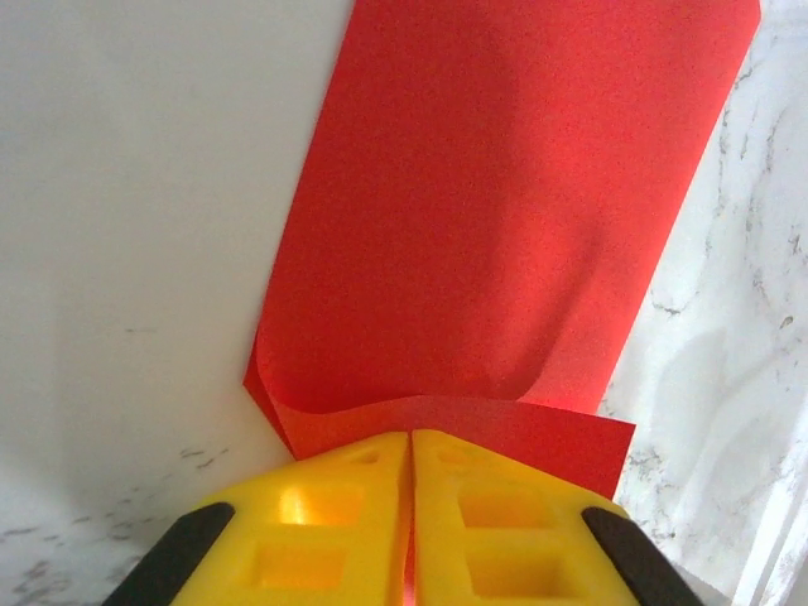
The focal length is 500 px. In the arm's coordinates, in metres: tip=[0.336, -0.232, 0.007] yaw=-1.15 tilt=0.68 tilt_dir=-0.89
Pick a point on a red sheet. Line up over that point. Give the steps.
Red sheet: pixel (506, 150)
Where the gripper would land: (407, 454)
Offset right in the picture: about 0.020 m
Offset up in the picture: about 0.056 m
Picture right, in the arm's axes = (cos(yaw), sin(yaw)) = (cos(-1.15), sin(-1.15)) = (0.408, -0.913)
Picture up, in the arm's axes = (-sin(yaw), cos(yaw)) = (0.913, 0.408)
Move = offset right * picture right + offset up * picture up = 0.020 * (0.408, -0.913) + 0.056 * (0.913, 0.408) = (0.059, 0.005) m
Target = tip + move = (0.336, -0.232) + (0.059, 0.005) = (0.395, -0.227) m
Distance to move = sqrt(0.059^2 + 0.005^2) = 0.059 m
Lined up before moving (within 0.02 m)? 0.059 >= 0.02, so no
